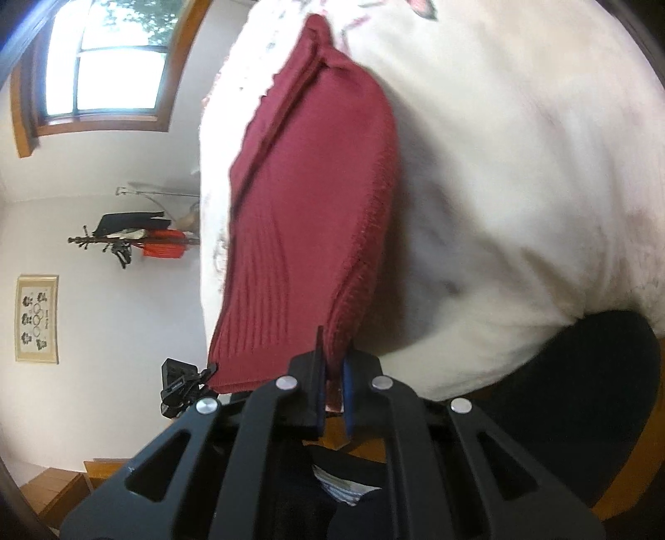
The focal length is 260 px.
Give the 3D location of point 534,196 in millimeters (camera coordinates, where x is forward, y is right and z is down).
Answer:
(110, 116, -45)

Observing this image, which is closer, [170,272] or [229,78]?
[229,78]

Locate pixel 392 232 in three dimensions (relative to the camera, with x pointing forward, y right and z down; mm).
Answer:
(200, 47, -33)

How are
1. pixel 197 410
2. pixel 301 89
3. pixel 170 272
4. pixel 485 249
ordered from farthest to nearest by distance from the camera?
pixel 170 272 → pixel 301 89 → pixel 485 249 → pixel 197 410

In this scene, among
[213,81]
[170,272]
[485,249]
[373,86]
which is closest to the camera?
[485,249]

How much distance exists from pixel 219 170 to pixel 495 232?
927mm

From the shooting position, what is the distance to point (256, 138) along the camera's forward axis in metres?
0.422

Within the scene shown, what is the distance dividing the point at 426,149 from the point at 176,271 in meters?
2.664

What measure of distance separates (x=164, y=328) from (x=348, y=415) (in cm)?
257.6

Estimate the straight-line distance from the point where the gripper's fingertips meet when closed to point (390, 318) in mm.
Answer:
92

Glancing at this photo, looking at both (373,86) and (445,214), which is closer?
(445,214)

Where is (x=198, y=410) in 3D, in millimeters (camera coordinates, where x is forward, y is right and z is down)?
(60, -40, 40)

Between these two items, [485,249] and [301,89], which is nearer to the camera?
[485,249]

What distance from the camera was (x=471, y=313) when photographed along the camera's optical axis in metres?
0.153

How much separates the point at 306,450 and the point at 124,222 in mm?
2344

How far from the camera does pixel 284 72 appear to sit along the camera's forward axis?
361 millimetres

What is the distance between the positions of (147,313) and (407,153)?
257.5 centimetres

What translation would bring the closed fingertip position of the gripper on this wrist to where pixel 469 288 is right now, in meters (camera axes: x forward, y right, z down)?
(0.023, 0.088, -0.027)

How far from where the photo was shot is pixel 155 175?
7.126ft

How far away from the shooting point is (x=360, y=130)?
207 mm

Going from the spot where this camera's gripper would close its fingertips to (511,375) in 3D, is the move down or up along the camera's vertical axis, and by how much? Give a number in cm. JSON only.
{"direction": "down", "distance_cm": 3.9}

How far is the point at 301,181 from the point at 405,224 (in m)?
0.160

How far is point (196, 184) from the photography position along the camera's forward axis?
254.0 centimetres

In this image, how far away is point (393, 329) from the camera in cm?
20.7

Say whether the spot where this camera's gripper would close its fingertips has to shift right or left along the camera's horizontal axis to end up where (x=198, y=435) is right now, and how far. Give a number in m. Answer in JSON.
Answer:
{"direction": "left", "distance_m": 0.037}

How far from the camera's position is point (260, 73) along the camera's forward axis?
57.0 cm

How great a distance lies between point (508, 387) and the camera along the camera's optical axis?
0.458ft
